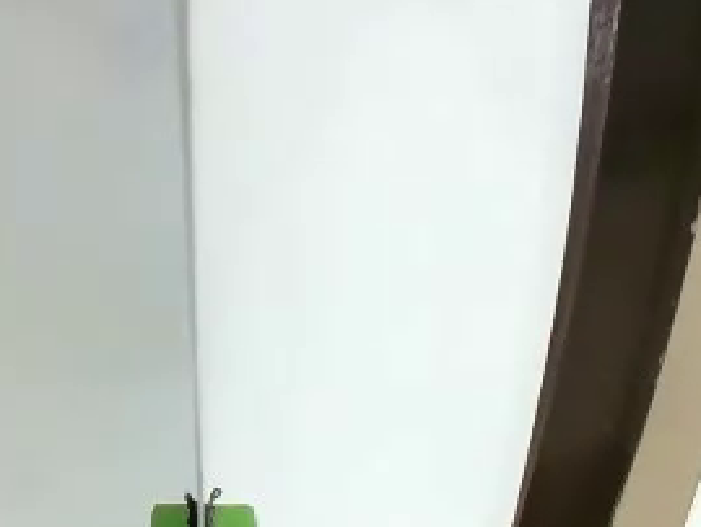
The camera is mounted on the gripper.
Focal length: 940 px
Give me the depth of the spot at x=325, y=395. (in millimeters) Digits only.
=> 238
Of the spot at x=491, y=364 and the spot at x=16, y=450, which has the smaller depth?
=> spot at x=16, y=450
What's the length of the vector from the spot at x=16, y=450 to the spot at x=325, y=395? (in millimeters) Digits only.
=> 80
